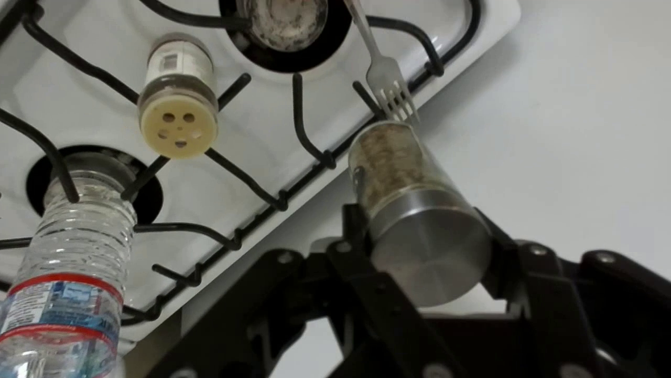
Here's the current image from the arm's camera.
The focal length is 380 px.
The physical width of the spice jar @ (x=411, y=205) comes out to 3.8 centimetres.
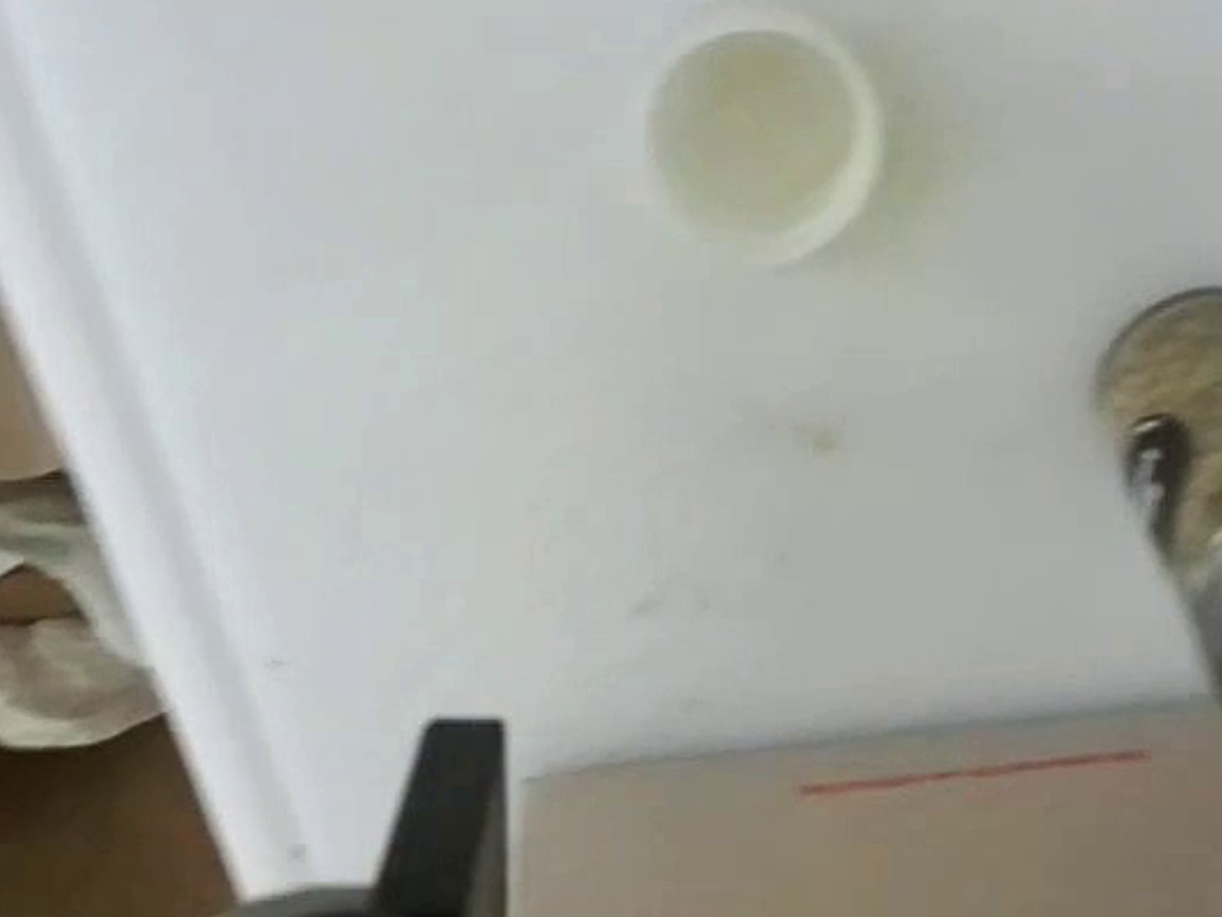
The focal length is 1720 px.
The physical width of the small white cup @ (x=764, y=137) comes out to 4.5 centimetres.
